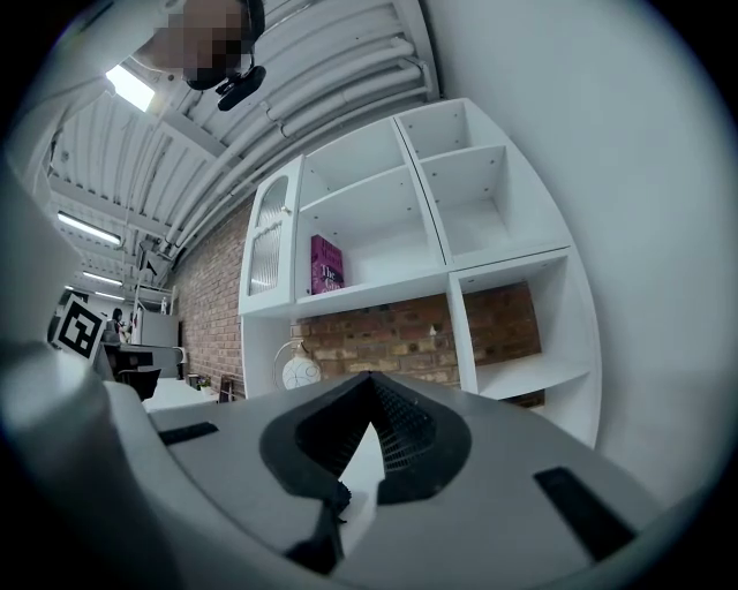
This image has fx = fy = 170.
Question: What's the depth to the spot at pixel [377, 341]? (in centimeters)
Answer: It's 69 cm away.

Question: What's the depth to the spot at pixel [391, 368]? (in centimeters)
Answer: It's 65 cm away.

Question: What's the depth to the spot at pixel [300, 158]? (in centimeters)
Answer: It's 63 cm away.

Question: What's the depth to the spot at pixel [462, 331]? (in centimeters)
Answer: It's 31 cm away.

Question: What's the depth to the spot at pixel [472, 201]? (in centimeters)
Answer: It's 57 cm away.

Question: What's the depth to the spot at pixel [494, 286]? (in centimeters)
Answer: It's 47 cm away.

